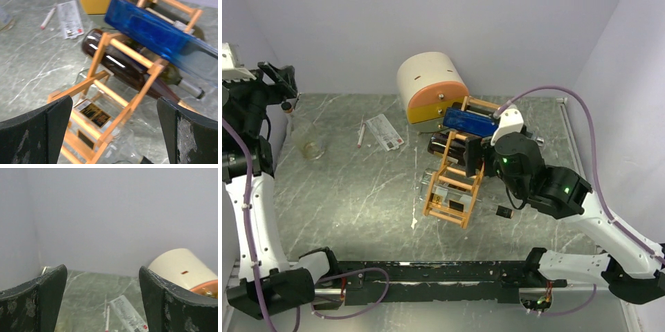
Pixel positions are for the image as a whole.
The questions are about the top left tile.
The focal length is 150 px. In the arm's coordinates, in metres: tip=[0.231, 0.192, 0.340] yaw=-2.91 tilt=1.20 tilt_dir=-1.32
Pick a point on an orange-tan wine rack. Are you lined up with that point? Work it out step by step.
Orange-tan wine rack: at (97, 61)
Going straight down, the gripper lands at: (121, 114)
Gap right in the picture ≈ -0.051 m
Gap up in the picture ≈ 0.113 m
Picture right, in the arm's axes = (cos(yaw), sin(yaw)) = (cos(-2.91), sin(-2.91)) = (-0.973, -0.230)
Picture up, in the arm's axes = (-sin(yaw), cos(yaw)) = (0.230, -0.973)
Move = gap right * picture right + gap up * picture up = -0.051 * (-0.973, -0.230) + 0.113 * (0.230, -0.973) = (0.076, -0.098) m
Target = tip + move = (0.231, 0.192) + (0.076, -0.098) = (0.307, 0.094) m
Length of the move = sqrt(0.076^2 + (-0.098)^2) = 0.124 m
Lined up (within 0.02 m)? 0.124 >= 0.02, so no
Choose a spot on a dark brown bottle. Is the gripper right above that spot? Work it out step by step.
Dark brown bottle: at (126, 70)
Going straight down, the gripper lands at: (121, 114)
Gap right in the picture ≈ 0.011 m
Gap up in the picture ≈ 0.101 m
Picture right, in the arm's axes = (cos(yaw), sin(yaw)) = (cos(-2.91), sin(-2.91)) = (-0.973, -0.230)
Picture up, in the arm's axes = (-sin(yaw), cos(yaw)) = (0.230, -0.973)
Move = gap right * picture right + gap up * picture up = 0.011 * (-0.973, -0.230) + 0.101 * (0.230, -0.973) = (0.013, -0.101) m
Target = tip + move = (0.231, 0.192) + (0.013, -0.101) = (0.244, 0.091) m
Length of the move = sqrt(0.013^2 + (-0.101)^2) = 0.102 m
Lined up (within 0.02 m)? 0.102 >= 0.02, so no
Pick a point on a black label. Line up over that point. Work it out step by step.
Black label: at (92, 114)
Going straight down, the gripper lands at: (121, 114)
Gap right in the picture ≈ -0.060 m
Gap up in the picture ≈ 0.004 m
Picture right, in the arm's axes = (cos(yaw), sin(yaw)) = (cos(-2.91), sin(-2.91)) = (-0.973, -0.230)
Picture up, in the arm's axes = (-sin(yaw), cos(yaw)) = (0.230, -0.973)
Move = gap right * picture right + gap up * picture up = -0.060 * (-0.973, -0.230) + 0.004 * (0.230, -0.973) = (0.059, 0.010) m
Target = tip + move = (0.231, 0.192) + (0.059, 0.010) = (0.290, 0.202) m
Length of the move = sqrt(0.059^2 + 0.010^2) = 0.060 m
Already lined up (within 0.02 m)? 0.060 >= 0.02, so no
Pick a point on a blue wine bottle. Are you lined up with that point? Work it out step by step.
Blue wine bottle: at (163, 43)
Going straight down, the gripper lands at: (121, 114)
Gap right in the picture ≈ 0.083 m
Gap up in the picture ≈ 0.130 m
Picture right, in the arm's axes = (cos(yaw), sin(yaw)) = (cos(-2.91), sin(-2.91)) = (-0.973, -0.230)
Picture up, in the arm's axes = (-sin(yaw), cos(yaw)) = (0.230, -0.973)
Move = gap right * picture right + gap up * picture up = 0.083 * (-0.973, -0.230) + 0.130 * (0.230, -0.973) = (-0.051, -0.146) m
Target = tip + move = (0.231, 0.192) + (-0.051, -0.146) = (0.180, 0.046) m
Length of the move = sqrt((-0.051)^2 + (-0.146)^2) = 0.155 m
Lined up (within 0.02 m)? 0.155 >= 0.02, so no
